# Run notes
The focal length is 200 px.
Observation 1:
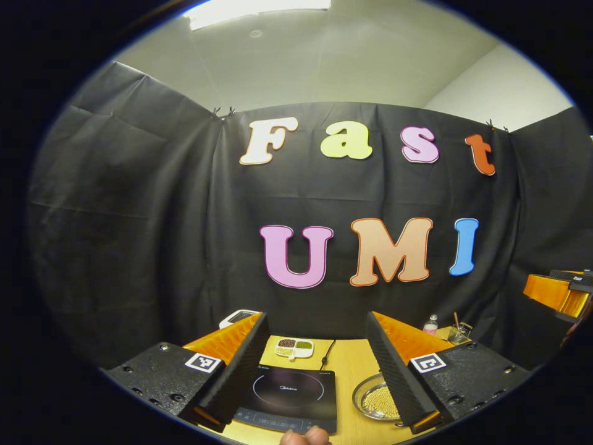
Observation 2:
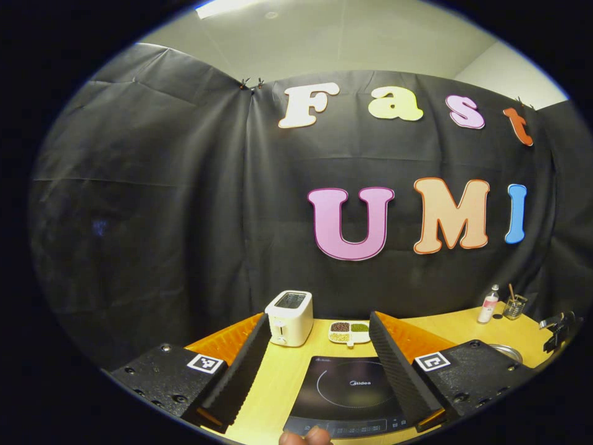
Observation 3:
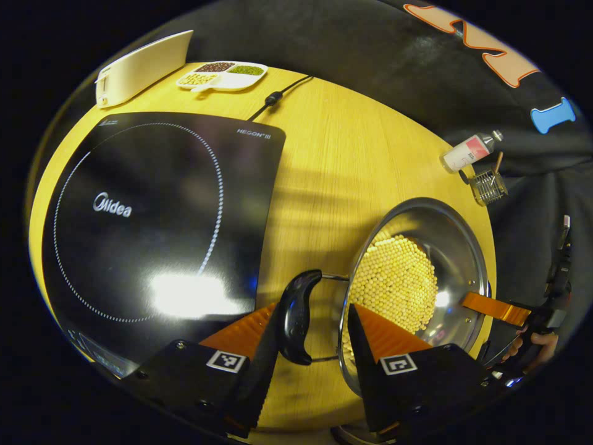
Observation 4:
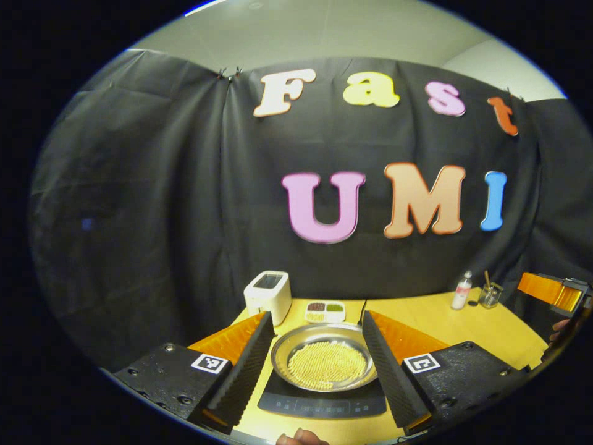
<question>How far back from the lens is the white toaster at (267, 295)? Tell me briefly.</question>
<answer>Depth: 58.2 cm.</answer>
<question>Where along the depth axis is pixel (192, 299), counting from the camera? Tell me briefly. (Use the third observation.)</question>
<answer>It's about 11.7 cm away.</answer>
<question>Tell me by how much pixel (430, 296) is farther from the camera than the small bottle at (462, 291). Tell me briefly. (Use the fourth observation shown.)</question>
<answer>The gap is 18.0 cm.</answer>
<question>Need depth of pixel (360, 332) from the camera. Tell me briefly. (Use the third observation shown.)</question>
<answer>The camera is 9.7 cm from pixel (360, 332).</answer>
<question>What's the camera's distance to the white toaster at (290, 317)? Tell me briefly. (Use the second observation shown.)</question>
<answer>50.0 cm or so.</answer>
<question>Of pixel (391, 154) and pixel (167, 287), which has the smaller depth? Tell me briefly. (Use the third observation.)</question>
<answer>Pixel (167, 287) is the nearer one.</answer>
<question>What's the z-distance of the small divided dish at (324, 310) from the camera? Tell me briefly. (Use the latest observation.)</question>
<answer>Its depth is about 67.4 cm.</answer>
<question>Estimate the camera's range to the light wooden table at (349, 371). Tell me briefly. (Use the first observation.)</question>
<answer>Approximately 48.0 cm.</answer>
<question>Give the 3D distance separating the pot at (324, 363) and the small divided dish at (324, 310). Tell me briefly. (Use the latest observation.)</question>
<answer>Estimated: 32.0 cm.</answer>
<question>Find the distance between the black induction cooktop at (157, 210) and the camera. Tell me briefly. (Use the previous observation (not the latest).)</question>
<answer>12.7 cm, roughly.</answer>
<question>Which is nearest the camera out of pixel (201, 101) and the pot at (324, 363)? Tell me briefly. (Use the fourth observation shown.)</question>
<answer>The pot at (324, 363), by the look of it.</answer>
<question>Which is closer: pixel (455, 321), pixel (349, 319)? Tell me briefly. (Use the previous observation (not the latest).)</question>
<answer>Going with pixel (349, 319).</answer>
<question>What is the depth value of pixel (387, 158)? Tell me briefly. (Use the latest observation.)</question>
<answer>61.6 cm.</answer>
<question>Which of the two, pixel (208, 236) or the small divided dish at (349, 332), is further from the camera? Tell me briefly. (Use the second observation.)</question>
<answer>Pixel (208, 236) is more distant.</answer>
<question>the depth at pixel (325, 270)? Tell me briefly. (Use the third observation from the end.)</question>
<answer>I'd say 70.7 cm.</answer>
